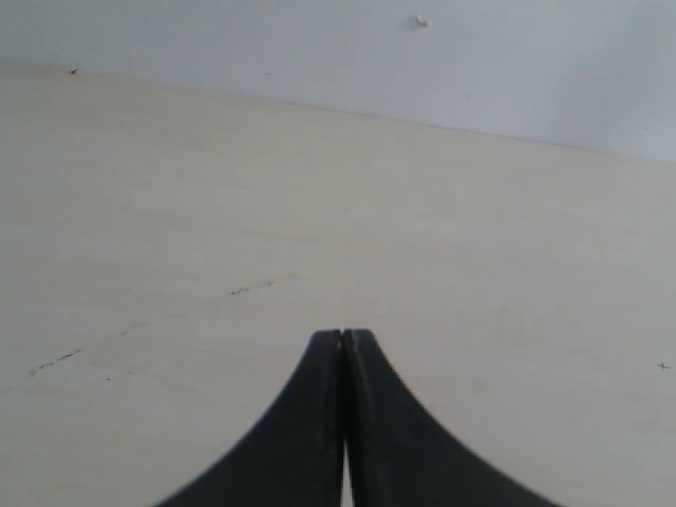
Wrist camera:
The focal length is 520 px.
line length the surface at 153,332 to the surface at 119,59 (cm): 43.5
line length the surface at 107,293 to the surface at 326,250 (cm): 17.0
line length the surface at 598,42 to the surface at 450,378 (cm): 48.7
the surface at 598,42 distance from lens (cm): 62.7
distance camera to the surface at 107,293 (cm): 35.9
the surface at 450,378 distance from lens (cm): 34.9
